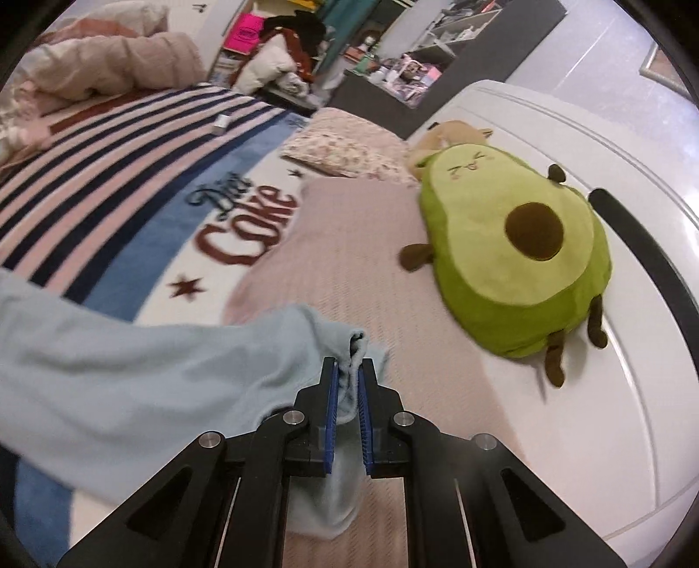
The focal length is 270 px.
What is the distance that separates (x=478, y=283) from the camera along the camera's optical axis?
0.301 metres

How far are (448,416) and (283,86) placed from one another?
183.4cm

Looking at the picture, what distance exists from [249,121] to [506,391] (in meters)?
0.867

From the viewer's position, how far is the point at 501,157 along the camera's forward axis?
33.6 cm

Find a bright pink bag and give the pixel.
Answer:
(246, 33)

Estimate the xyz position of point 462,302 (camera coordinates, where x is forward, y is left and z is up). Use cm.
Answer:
(31.6, -15.0, -0.6)

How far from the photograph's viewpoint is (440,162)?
1.286 ft

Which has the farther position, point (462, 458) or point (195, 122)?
point (195, 122)

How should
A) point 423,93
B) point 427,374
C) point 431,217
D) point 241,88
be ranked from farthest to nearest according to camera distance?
point 241,88 → point 423,93 → point 431,217 → point 427,374

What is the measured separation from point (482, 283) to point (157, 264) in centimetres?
38.7

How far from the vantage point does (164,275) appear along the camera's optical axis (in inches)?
9.89

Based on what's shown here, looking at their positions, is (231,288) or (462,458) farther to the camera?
(231,288)

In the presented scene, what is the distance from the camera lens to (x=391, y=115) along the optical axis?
1.001 meters

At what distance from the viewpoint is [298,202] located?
46.9 centimetres

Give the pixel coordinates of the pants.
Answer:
[130, 375]

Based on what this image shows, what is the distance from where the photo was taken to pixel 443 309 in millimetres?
331

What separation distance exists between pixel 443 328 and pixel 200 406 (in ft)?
0.878

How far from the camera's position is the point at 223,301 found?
27.1cm

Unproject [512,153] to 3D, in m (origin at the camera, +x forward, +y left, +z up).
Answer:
(0.523, -0.440, 0.374)
